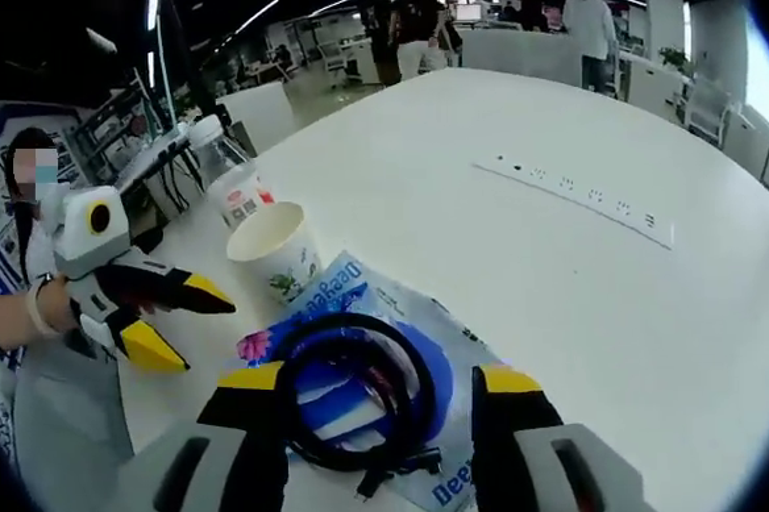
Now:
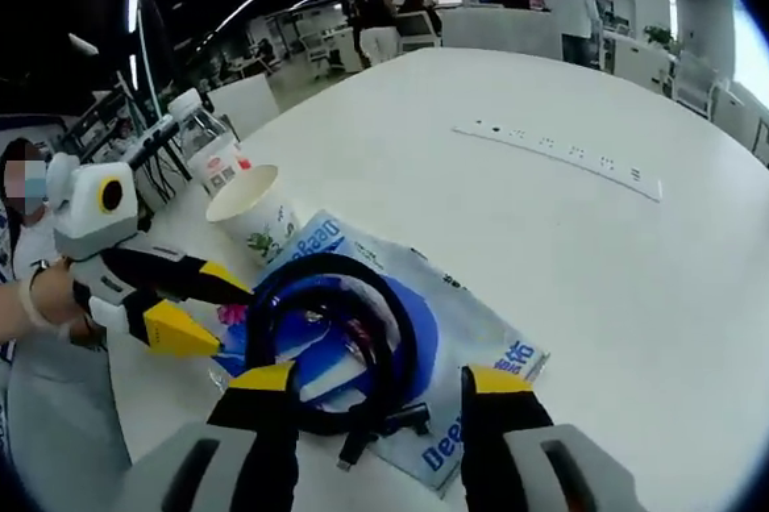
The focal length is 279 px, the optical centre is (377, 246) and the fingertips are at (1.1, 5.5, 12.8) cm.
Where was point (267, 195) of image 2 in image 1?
[292, 238]
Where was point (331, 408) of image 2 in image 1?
[351, 448]
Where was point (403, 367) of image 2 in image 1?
[421, 414]
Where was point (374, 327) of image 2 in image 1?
[394, 375]
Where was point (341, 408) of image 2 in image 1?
[362, 448]
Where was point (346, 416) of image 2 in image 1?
[366, 455]
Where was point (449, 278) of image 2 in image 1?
[468, 331]
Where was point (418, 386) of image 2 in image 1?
[433, 431]
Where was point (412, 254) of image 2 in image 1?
[433, 305]
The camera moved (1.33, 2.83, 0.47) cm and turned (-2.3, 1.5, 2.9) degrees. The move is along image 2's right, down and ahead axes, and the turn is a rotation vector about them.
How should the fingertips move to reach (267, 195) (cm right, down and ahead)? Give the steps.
In image 1: (292, 238)
Lens distortion: too large to triangulate
Depth by eye ≈ 19.6 cm
Right of the camera ≈ -8.2 cm
Down from the camera ≈ -3.9 cm
Offset = (right, down, depth) - fingertips = (-8.2, -3.9, 19.6) - (1.1, 5.5, 12.8) = (-9.3, -9.4, 6.8) cm
If I closed now, would that point be between the fingertips? no
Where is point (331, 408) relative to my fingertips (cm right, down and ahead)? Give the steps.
In image 1: (351, 448)
Lens distortion: too large to triangulate
Depth by eye ≈ 15.0 cm
Right of the camera ≈ -2.9 cm
Down from the camera ≈ 10.1 cm
Offset = (right, down, depth) - fingertips = (-2.9, 10.1, 15.0) - (1.1, 5.5, 12.8) = (-4.0, 4.6, 2.2) cm
If I closed now, would that point be between the fingertips? no
